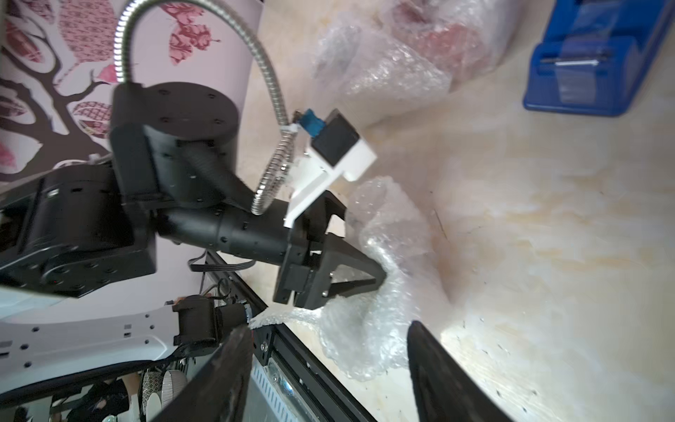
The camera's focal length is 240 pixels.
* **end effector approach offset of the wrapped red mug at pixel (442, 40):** 17 cm.
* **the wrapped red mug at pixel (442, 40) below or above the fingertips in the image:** Above.
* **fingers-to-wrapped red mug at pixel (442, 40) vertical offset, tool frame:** Up: 11 cm.
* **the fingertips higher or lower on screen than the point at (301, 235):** Lower.
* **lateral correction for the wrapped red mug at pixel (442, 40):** Right.
